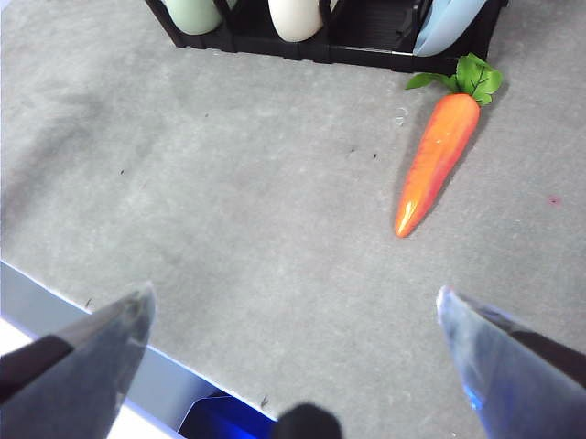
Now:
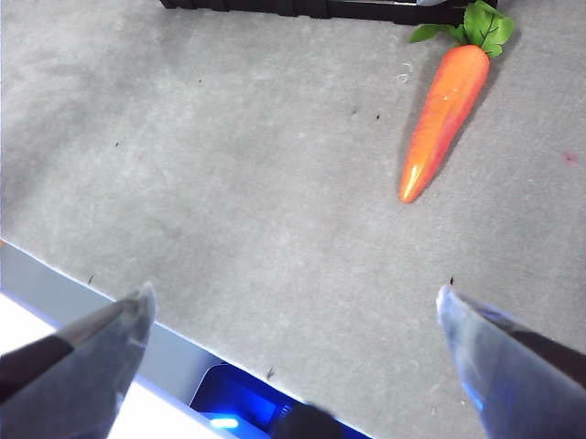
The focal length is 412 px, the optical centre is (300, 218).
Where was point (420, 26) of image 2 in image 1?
[416, 74]
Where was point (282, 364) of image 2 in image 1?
[276, 393]
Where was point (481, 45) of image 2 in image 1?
[472, 94]
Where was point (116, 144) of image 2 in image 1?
[122, 172]
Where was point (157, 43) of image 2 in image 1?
[166, 78]
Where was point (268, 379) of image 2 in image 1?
[262, 407]
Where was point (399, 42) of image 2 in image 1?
[396, 88]
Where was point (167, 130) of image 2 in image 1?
[172, 160]
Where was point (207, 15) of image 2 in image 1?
[216, 55]
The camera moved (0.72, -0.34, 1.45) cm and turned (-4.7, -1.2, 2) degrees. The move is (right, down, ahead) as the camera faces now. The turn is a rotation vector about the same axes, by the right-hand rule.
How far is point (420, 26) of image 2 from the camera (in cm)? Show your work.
In image 1: (416, 74)
Lens distortion: small
Without the rotation = (416, 74) rotated by (4.7, 1.2, -2) degrees = (424, 29)
Disparity in x = 424 - 420 = 4 px, too small to triangulate
Depth by eye ≈ 40.6 cm
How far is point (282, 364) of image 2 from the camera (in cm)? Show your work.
In image 1: (276, 393)
Lens distortion: small
Without the rotation = (276, 393) rotated by (4.7, 1.2, -2) degrees = (291, 355)
Disparity in x = 291 - 282 = 9 px, too small to triangulate
Depth by eye ≈ 33.7 cm
